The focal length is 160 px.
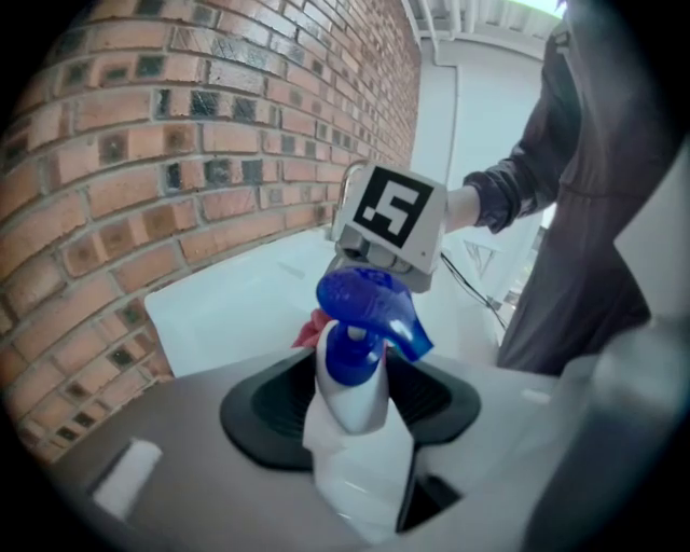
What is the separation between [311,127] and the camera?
341 mm

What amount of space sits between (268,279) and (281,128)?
341 millimetres

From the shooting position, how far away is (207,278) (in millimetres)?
247

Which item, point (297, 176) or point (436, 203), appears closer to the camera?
point (436, 203)

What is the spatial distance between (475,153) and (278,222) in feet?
6.130

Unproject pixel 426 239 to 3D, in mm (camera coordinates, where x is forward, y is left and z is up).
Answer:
(103, -54, 23)

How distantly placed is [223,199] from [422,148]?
1.821 meters

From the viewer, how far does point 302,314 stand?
0.271 metres

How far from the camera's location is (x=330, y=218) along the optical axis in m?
0.574

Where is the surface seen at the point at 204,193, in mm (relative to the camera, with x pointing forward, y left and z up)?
(209, 244, 136)

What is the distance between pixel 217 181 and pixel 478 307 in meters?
0.627

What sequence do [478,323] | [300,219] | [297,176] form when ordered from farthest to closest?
[300,219] > [297,176] > [478,323]

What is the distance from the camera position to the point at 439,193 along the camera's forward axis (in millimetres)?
92

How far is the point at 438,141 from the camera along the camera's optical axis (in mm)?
1216

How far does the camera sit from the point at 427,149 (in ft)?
4.231

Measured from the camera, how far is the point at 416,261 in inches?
4.35

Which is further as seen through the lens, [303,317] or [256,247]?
[256,247]

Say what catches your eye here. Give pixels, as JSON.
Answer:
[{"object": "white soap dispenser", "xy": [348, 410]}]
